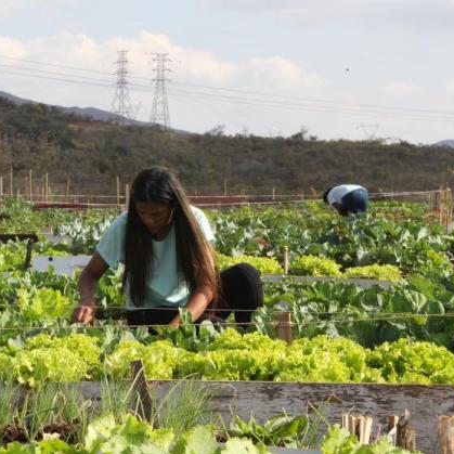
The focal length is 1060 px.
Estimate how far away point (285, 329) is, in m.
5.699
